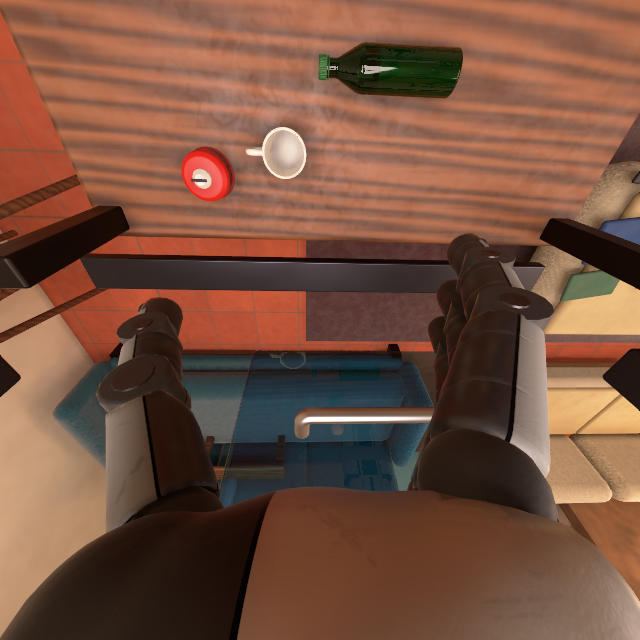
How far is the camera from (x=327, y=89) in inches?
19.43

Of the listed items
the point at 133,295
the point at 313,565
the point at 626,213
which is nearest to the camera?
the point at 313,565

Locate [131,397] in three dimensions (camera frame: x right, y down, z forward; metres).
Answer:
(-0.057, 0.023, 0.078)

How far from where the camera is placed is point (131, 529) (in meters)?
0.040

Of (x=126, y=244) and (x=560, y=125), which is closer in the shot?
(x=560, y=125)

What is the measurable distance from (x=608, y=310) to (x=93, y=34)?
2.004m

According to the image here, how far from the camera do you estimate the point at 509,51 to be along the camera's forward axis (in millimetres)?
470

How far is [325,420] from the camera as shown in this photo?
0.293 meters

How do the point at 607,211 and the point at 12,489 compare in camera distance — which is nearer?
the point at 607,211

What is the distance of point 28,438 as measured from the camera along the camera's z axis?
5.096 ft

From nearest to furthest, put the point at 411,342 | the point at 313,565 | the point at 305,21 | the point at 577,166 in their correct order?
the point at 313,565, the point at 305,21, the point at 577,166, the point at 411,342

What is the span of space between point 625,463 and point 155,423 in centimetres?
332.7

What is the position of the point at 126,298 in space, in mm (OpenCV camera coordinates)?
(-1255, -139, 1684)

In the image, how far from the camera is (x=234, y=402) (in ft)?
5.682

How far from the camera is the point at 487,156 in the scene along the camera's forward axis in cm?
56.8

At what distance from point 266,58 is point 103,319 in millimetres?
1966

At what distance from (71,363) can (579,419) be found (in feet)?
12.658

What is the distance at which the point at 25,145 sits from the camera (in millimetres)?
1182

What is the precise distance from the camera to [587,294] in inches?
46.09

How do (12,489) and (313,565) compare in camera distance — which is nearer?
(313,565)

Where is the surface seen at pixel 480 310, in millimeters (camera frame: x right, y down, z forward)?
(44, -3, 72)

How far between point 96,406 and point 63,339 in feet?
1.755

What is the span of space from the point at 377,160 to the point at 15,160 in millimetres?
1728
